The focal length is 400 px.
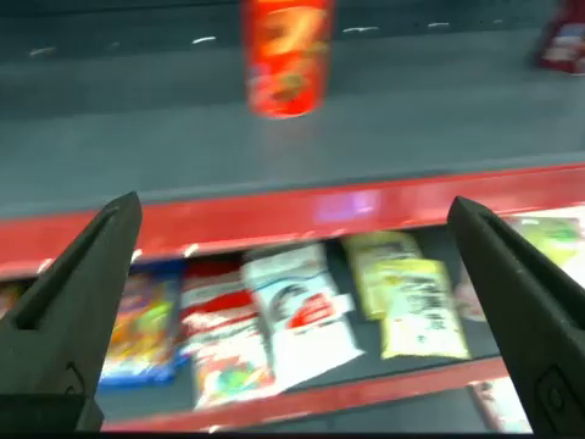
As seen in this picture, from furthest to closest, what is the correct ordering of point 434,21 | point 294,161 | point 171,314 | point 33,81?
point 171,314 > point 434,21 > point 33,81 > point 294,161

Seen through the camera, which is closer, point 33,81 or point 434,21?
point 33,81

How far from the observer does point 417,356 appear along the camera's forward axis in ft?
2.151

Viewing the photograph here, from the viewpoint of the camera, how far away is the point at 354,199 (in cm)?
31.8

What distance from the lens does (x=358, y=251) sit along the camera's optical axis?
78.2cm

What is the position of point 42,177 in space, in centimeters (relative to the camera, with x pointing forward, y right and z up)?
(31.2, -20.4, 3.4)

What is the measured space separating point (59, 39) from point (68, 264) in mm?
500

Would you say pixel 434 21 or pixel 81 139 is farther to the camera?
pixel 434 21

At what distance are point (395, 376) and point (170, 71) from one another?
0.549 m

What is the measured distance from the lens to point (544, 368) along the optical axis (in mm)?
89

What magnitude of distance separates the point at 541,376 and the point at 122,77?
48.4cm

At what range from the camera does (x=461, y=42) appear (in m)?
0.550

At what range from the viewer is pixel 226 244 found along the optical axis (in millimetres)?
311

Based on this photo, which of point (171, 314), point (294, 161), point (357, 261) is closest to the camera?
point (294, 161)

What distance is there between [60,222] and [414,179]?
273 millimetres

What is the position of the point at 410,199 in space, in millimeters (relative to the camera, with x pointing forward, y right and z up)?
(327, 92, 16)

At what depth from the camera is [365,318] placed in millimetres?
699

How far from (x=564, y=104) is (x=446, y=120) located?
5.38 inches

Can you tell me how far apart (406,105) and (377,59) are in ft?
0.384

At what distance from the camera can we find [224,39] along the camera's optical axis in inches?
19.80

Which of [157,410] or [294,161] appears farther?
[157,410]

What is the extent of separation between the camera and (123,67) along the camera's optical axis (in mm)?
471

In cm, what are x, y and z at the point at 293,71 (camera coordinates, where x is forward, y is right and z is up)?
(36.0, -0.1, 13.2)
